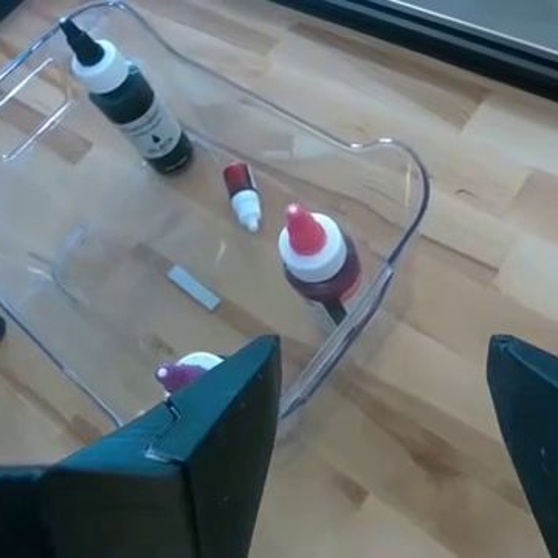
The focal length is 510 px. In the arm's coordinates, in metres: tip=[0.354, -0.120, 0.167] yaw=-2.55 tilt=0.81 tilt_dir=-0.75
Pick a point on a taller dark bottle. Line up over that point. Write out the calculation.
Taller dark bottle: pixel (127, 101)
Going straight down, the gripper lands at: (446, 448)
Error right in the image ≈ -0.172 m
Error up in the image ≈ 0.194 m
Image right, in the arm's axes = (cos(yaw), sin(yaw)) = (cos(-2.55), sin(-2.55)) = (-0.830, -0.558)
Image up, in the arm's axes = (-sin(yaw), cos(yaw)) = (0.558, -0.830)
Move = error right × image right + error up × image up = -0.172 × (-0.830, -0.558) + 0.194 × (0.558, -0.830) = (0.251, -0.065) m
New position = tip + move = (0.354, -0.120) + (0.251, -0.065) = (0.605, -0.185) m
Length of the move = √(0.251² + (-0.065)²) = 0.259 m
Already lined up (within 0.02 m)? 0.259 ≥ 0.02, so no
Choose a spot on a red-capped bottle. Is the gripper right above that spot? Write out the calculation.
Red-capped bottle: pixel (313, 254)
Going straight down, the gripper lands at: (446, 448)
Error right in the image ≈ -0.042 m
Error up in the image ≈ 0.064 m
Image right, in the arm's axes = (cos(yaw), sin(yaw)) = (cos(-2.55), sin(-2.55)) = (-0.830, -0.558)
Image up, in the arm's axes = (-sin(yaw), cos(yaw)) = (0.558, -0.830)
Move = error right × image right + error up × image up = -0.042 × (-0.830, -0.558) + 0.064 × (0.558, -0.830) = (0.071, -0.030) m
New position = tip + move = (0.354, -0.120) + (0.071, -0.030) = (0.425, -0.150) m
Length of the move = √(0.071² + (-0.030)²) = 0.077 m
Lined up (within 0.02 m)? 0.077 ≥ 0.02, so no
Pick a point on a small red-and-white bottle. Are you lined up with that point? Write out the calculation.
Small red-and-white bottle: pixel (242, 196)
Going straight down, the gripper lands at: (446, 448)
Error right in the image ≈ -0.120 m
Error up in the image ≈ 0.157 m
Image right, in the arm's axes = (cos(yaw), sin(yaw)) = (cos(-2.55), sin(-2.55)) = (-0.830, -0.558)
Image up, in the arm's axes = (-sin(yaw), cos(yaw)) = (0.558, -0.830)
Move = error right × image right + error up × image up = -0.120 × (-0.830, -0.558) + 0.157 × (0.558, -0.830) = (0.187, -0.063) m
New position = tip + move = (0.354, -0.120) + (0.187, -0.063) = (0.541, -0.183) m
Length of the move = √(0.187² + (-0.063)²) = 0.197 m
Lined up (within 0.02 m)? 0.197 ≥ 0.02, so no
